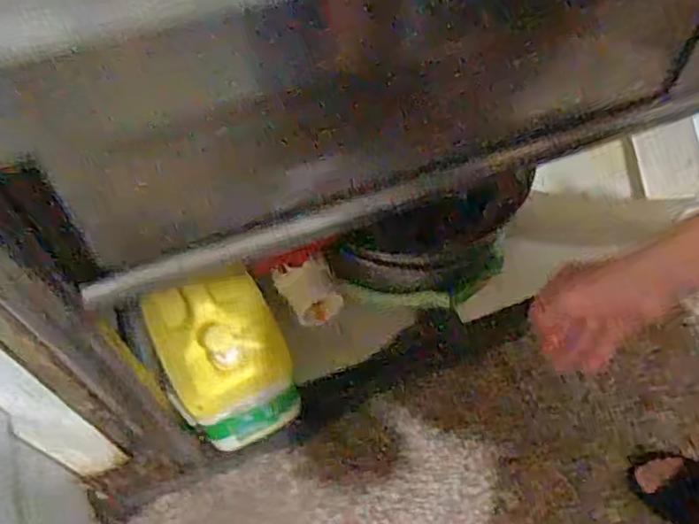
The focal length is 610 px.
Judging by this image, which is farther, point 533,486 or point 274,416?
point 533,486

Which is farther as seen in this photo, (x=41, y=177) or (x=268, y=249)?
(x=268, y=249)

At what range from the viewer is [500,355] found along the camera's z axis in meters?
0.964

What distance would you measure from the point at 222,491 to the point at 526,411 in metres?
0.471

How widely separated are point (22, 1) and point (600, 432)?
0.900 metres

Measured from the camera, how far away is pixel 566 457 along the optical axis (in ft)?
2.985

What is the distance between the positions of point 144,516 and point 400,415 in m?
0.393

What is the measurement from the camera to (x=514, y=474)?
0.909 m

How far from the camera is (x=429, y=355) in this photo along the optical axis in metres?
0.968

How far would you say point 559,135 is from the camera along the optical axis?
20.76 inches

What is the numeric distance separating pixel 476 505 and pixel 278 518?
0.948 feet

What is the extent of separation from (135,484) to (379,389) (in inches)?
14.73

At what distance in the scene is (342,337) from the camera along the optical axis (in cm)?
94.9

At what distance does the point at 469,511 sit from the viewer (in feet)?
2.901

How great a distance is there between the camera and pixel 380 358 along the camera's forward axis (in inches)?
37.88

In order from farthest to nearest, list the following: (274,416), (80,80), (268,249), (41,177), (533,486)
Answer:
(533,486), (274,416), (268,249), (41,177), (80,80)

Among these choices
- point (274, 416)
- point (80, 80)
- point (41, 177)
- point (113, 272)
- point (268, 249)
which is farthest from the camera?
point (274, 416)

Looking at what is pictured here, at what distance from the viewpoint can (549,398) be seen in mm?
943

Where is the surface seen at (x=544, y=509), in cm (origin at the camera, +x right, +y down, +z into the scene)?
(27.9, 35.4, 87.7)

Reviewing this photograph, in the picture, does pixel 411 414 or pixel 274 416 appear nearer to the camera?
pixel 274 416

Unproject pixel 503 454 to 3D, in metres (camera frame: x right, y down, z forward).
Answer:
(0.233, 0.290, 0.924)

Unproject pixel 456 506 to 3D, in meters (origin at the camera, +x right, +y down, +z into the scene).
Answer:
(0.155, 0.355, 0.889)

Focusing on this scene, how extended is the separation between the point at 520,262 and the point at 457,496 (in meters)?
0.368
